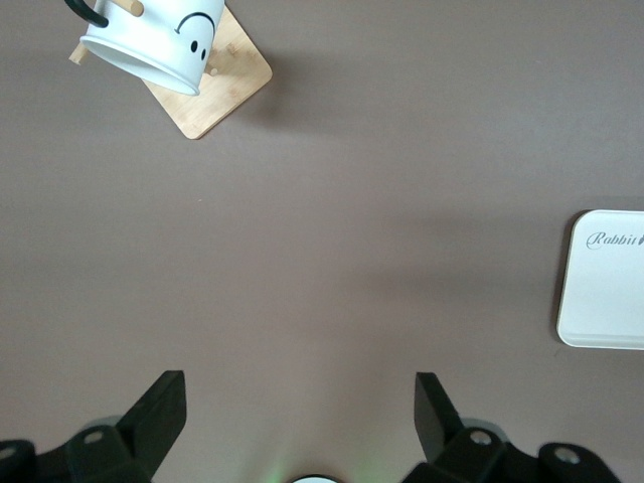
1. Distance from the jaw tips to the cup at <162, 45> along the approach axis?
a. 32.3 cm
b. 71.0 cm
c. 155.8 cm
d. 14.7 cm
d
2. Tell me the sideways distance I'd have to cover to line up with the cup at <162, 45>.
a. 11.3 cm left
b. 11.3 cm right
a
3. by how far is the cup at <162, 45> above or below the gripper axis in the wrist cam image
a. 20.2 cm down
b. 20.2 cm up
b
